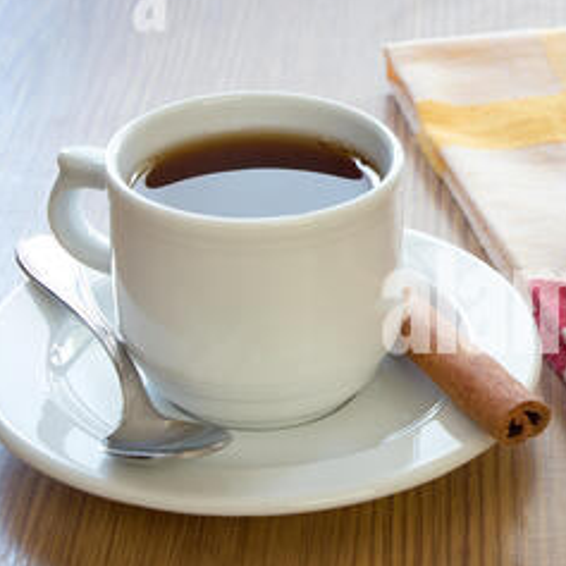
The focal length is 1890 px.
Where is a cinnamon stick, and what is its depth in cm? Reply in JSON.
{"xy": [471, 376], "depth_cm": 52.8}
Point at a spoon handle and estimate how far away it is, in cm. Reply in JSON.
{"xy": [82, 306], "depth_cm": 55.3}
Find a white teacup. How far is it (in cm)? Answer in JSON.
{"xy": [242, 273], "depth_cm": 49.2}
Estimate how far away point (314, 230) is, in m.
0.49
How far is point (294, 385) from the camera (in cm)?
51.3
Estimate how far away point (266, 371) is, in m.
0.51
